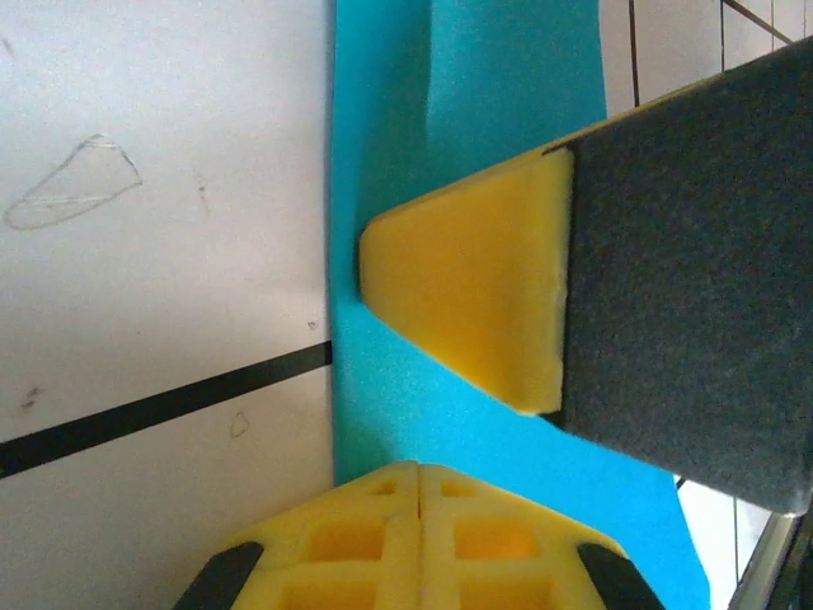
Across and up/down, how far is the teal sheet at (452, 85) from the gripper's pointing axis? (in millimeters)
Right by 8 millimetres, up by 67 millimetres.
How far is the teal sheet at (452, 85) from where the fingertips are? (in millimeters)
82 millimetres.
